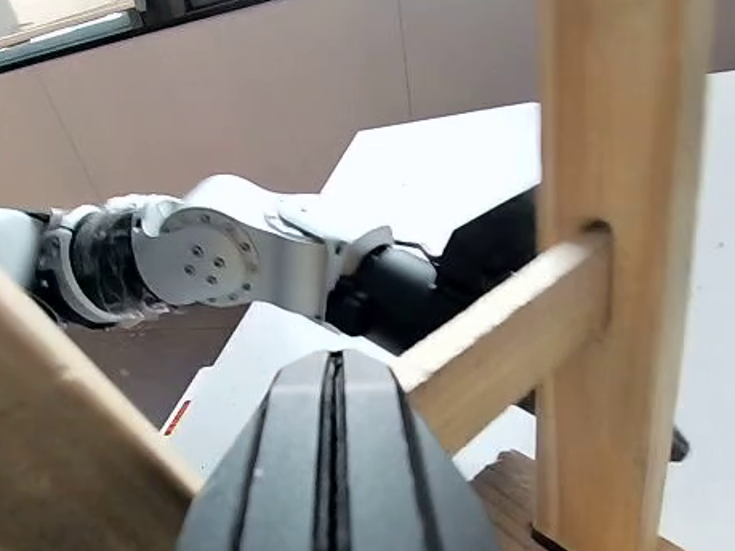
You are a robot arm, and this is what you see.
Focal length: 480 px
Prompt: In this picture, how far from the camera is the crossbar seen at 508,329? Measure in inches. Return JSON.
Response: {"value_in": 4.5}

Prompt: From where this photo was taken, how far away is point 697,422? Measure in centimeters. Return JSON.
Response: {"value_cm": 23.1}

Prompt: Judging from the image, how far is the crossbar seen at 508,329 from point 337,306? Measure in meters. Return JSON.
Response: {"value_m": 0.143}

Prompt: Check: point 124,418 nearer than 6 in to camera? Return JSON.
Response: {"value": true}

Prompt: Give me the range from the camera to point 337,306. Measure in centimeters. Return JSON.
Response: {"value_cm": 24.9}

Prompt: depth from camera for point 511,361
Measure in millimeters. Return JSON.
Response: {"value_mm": 119}

